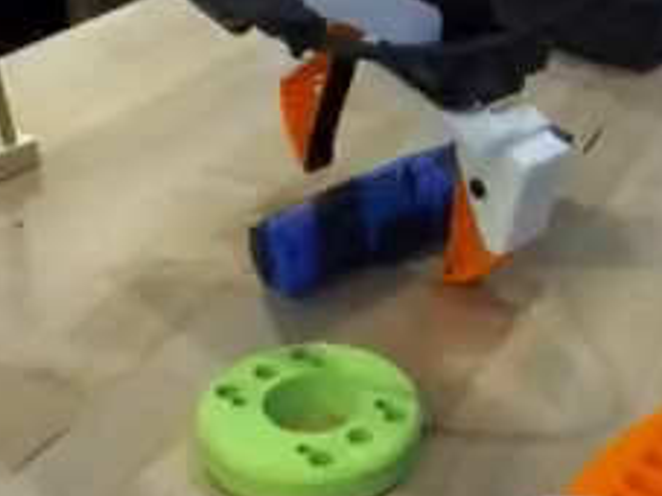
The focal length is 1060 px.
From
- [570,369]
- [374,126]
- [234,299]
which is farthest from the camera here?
[374,126]

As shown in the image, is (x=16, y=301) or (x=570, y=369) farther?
(x=16, y=301)

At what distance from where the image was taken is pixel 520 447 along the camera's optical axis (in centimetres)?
42.3

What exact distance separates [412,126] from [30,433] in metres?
0.353

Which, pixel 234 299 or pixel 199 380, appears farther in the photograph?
pixel 234 299

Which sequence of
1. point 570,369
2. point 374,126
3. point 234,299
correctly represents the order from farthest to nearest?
1. point 374,126
2. point 234,299
3. point 570,369

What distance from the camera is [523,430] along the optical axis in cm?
43.4

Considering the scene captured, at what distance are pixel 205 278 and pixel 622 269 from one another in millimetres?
214

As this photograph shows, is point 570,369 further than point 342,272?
No

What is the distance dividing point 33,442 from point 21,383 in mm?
41

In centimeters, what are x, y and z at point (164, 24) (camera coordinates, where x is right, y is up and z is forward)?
(-12.6, 17.2, 88.3)

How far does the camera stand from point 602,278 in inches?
21.19

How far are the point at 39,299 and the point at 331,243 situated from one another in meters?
0.142

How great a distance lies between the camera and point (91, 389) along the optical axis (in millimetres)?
469

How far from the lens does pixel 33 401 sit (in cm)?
46.3

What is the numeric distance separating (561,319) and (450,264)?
6.2 cm

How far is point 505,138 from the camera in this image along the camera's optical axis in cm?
46.3

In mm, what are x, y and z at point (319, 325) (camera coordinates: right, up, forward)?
(-5, -37, 508)

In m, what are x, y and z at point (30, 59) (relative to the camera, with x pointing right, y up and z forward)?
(-0.210, 0.131, 0.817)

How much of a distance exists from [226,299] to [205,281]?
0.065 ft

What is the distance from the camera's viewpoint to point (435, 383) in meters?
0.463

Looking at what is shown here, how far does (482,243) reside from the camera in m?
0.497

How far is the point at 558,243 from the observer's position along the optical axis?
1.869ft
